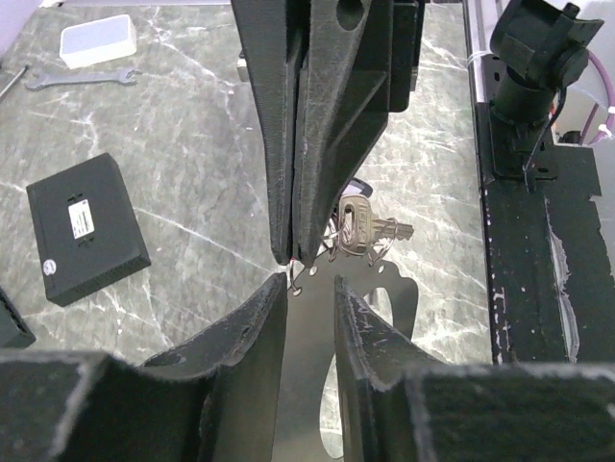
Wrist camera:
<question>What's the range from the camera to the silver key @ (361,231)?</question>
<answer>164 mm.</answer>
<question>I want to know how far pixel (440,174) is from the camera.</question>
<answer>468 mm.</answer>
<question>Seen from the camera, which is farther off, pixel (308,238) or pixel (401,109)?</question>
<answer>Pixel (401,109).</answer>
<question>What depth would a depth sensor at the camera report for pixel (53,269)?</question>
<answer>437 mm.</answer>
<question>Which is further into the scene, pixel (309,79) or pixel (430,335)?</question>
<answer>Pixel (430,335).</answer>
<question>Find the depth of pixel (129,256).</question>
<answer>435 mm.</answer>
